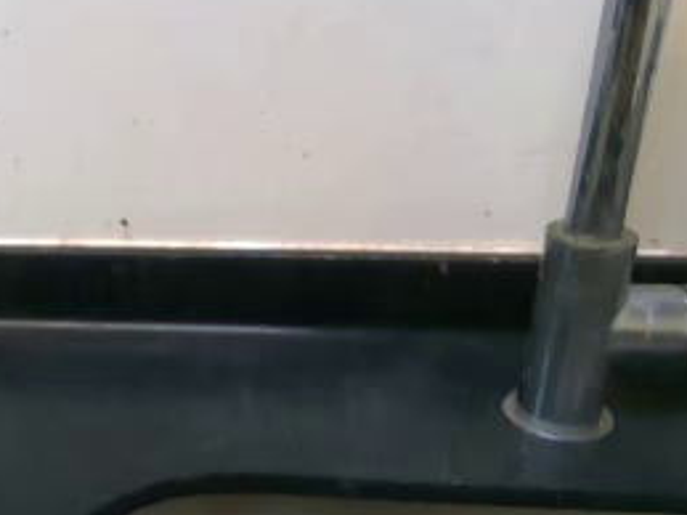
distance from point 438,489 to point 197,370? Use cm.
roughly 14.3 centimeters
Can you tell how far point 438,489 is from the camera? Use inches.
Roughly 15.1 inches.
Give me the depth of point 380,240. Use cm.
Roughly 50.2 centimeters.
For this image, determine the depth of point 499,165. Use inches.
Maybe 19.4 inches.
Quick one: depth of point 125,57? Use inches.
I'd say 17.9 inches.
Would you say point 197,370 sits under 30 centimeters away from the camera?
no
